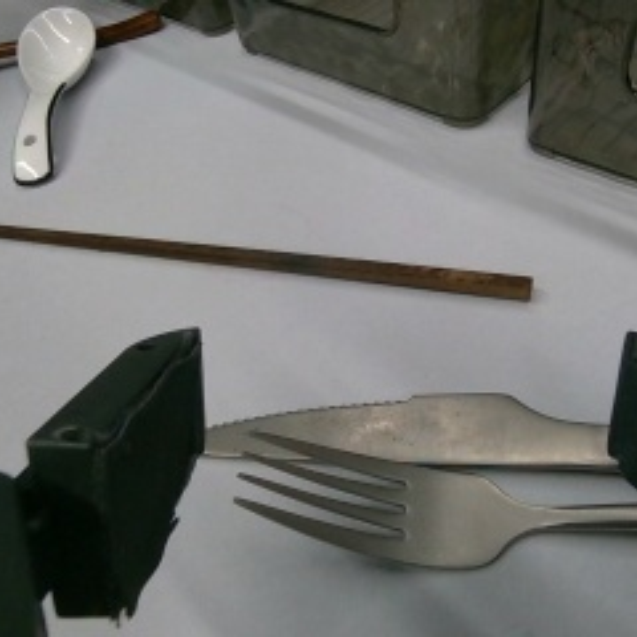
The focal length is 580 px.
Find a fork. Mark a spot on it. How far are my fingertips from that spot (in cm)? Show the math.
Where the fingertips would meet: pixel (395, 352), depth ≈ 11.2 cm
Fork: pixel (449, 524), depth ≈ 13.2 cm
Ahead = object depth - fingertip depth = 13.2 - 11.2 = 2.0 cm
Right of the fingertips ≈ 1.4 cm
Down from the fingertips ≈ 4.1 cm
Distance = √(ahead² + right² + down²) = √(2.0² + 1.4² + 4.1²) = 4.8 cm
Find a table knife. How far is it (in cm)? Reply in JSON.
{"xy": [449, 431], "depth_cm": 14.7}
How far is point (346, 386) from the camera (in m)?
0.161
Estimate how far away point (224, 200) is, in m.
0.224
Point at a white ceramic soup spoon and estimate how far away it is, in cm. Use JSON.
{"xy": [59, 35], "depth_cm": 30.6}
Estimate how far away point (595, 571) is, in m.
0.121
